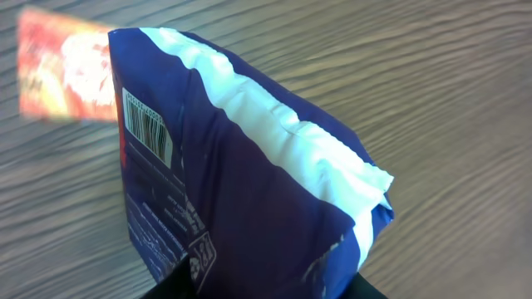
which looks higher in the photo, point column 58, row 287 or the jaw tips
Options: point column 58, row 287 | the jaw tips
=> the jaw tips
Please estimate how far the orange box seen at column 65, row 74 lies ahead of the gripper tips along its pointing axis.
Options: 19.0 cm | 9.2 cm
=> 9.2 cm
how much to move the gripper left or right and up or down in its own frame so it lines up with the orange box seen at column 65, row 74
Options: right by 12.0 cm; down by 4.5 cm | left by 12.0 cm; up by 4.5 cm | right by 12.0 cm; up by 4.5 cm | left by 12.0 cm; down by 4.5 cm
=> left by 12.0 cm; up by 4.5 cm
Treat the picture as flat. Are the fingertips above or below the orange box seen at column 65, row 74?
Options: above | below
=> below
